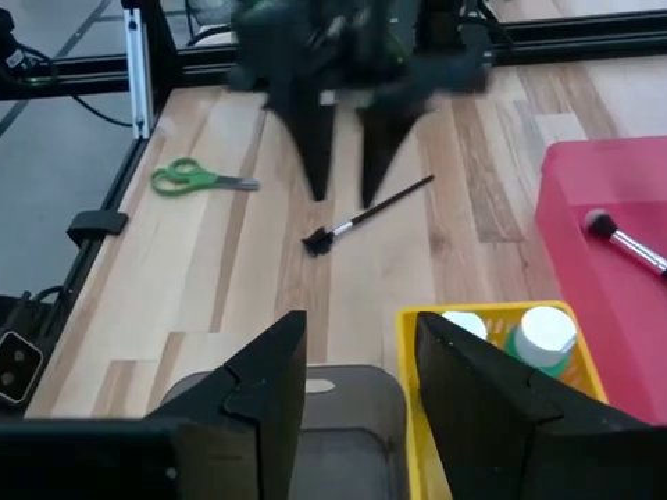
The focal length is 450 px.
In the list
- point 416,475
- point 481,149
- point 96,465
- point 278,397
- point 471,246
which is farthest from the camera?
point 481,149

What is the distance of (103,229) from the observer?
0.45 metres

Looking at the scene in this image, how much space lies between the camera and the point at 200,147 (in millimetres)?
532

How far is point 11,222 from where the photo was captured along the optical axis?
1807mm

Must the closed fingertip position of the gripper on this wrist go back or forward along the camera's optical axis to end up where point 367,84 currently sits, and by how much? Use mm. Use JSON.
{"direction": "forward", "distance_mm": 172}

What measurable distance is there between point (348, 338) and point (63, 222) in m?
1.81

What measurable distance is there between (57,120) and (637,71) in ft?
8.26

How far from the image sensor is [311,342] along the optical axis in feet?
1.18

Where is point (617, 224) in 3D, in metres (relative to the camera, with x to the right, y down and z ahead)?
(0.251, -0.023, 0.405)

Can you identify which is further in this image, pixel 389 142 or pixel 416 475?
pixel 389 142

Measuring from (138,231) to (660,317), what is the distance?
0.47 metres

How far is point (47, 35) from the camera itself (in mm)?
2855

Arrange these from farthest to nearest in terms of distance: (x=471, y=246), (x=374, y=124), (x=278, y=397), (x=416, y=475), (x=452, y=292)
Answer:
(x=471, y=246), (x=452, y=292), (x=374, y=124), (x=416, y=475), (x=278, y=397)

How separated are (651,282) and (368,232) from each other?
0.23 meters

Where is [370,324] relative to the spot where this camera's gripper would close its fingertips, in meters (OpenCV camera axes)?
(0.022, 0.041, 0.256)

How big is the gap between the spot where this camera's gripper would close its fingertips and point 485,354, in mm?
35

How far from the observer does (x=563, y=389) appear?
0.07m

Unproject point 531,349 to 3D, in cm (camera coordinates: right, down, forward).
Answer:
(10.5, 5.3, 24.1)

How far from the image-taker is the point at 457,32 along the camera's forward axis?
569 millimetres

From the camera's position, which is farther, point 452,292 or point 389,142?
point 452,292

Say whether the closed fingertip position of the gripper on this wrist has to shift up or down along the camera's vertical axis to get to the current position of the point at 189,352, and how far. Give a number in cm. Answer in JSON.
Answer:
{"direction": "down", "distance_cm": 6.4}

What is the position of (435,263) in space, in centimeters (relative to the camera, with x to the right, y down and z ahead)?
(8.9, 1.2, 39.8)

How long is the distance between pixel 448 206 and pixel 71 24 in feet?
11.25

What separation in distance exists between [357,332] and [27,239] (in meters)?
1.85

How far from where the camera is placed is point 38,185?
1.95 metres

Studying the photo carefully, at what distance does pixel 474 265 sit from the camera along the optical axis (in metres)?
0.39

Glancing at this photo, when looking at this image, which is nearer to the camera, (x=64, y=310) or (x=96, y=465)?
(x=96, y=465)
